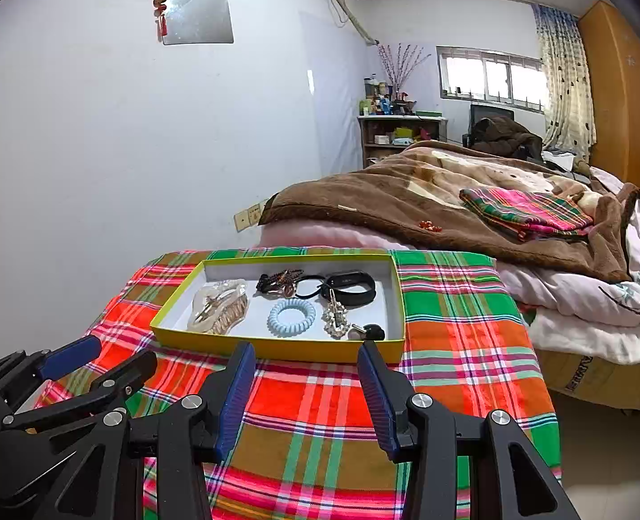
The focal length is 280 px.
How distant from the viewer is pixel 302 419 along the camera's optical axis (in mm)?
199

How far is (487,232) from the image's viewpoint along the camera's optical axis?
0.530 metres

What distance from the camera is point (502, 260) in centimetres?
44.4

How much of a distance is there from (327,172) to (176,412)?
77.66 inches

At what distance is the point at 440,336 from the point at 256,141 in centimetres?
131.6

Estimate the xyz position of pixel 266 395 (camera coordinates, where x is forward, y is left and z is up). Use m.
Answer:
(0.221, 0.047, -0.121)

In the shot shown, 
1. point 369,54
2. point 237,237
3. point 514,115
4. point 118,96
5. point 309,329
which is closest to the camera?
point 309,329

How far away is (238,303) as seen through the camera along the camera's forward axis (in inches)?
12.04

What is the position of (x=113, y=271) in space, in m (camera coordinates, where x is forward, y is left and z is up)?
(0.801, 0.749, -0.028)

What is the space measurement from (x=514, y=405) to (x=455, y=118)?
2.631m

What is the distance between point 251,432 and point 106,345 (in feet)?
0.815

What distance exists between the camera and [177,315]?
12.70 inches

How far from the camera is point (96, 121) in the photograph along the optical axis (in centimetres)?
60.8

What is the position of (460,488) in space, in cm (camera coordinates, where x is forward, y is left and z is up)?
(12.7, -10.6, -16.0)

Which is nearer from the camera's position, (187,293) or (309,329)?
(309,329)

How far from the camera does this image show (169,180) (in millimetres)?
942

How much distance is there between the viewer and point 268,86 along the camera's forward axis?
1.262 metres

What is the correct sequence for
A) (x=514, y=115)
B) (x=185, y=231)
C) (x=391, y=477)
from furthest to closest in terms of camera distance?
1. (x=514, y=115)
2. (x=185, y=231)
3. (x=391, y=477)

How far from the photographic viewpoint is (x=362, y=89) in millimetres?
2154

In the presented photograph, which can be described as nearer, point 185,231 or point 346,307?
point 346,307

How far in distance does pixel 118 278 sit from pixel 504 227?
4.005 feet

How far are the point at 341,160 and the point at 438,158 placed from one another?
1.134 metres
